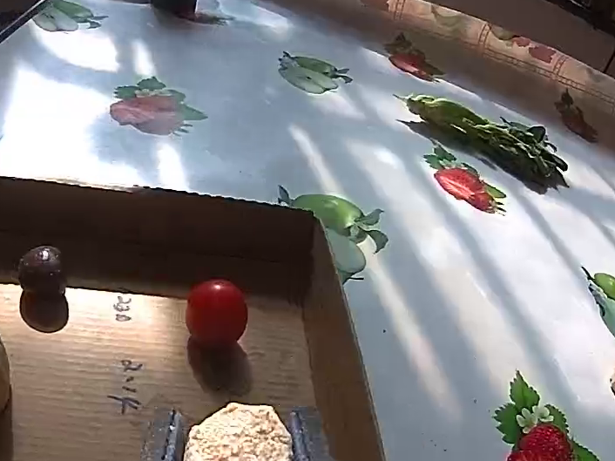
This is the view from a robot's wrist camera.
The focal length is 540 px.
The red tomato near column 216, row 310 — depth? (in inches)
Looks like 9.4 in.
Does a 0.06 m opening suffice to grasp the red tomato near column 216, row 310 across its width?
Yes
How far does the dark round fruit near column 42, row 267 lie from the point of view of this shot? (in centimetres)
The dark round fruit near column 42, row 267 sits about 24.3 cm away.
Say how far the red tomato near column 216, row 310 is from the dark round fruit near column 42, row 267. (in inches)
3.4 in or so.
